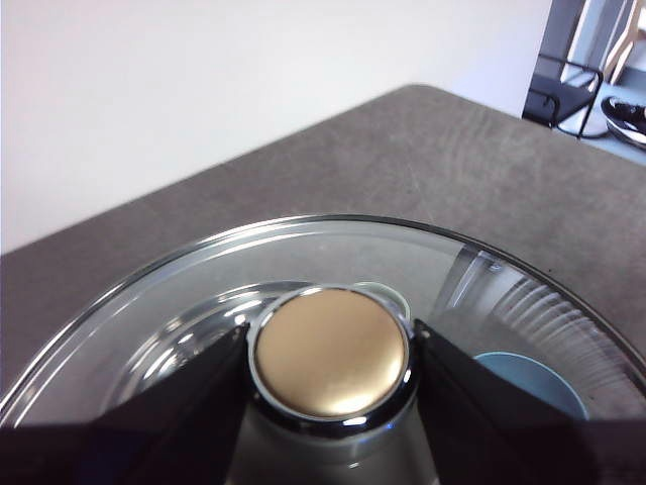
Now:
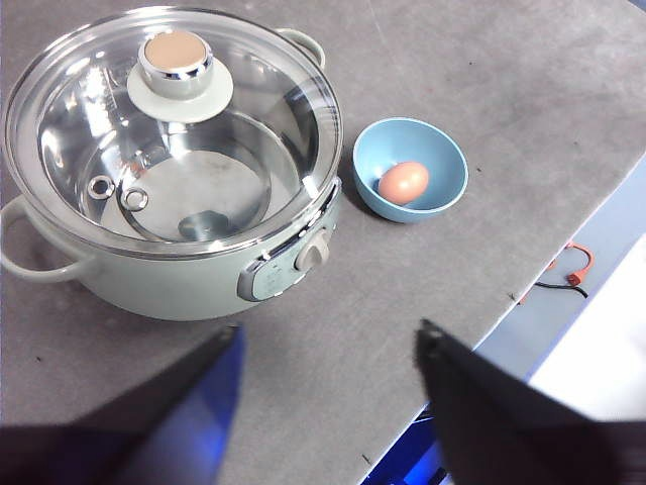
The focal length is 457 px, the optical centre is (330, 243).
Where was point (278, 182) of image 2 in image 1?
hidden
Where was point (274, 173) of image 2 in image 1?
hidden
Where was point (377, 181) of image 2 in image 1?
hidden
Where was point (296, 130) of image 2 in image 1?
hidden
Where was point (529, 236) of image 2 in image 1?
out of view
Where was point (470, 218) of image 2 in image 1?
hidden
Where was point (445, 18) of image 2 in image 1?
[511, 228]
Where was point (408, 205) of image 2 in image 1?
hidden
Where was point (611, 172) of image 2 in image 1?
out of view
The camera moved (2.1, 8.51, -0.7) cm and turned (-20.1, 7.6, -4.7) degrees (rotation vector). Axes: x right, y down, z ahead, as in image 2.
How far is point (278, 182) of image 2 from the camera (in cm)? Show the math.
Match in image 1: hidden, so can't triangulate
Estimated depth ≈ 45.0 cm
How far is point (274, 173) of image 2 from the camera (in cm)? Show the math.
Match in image 1: hidden, so can't triangulate
Estimated depth ≈ 45.5 cm
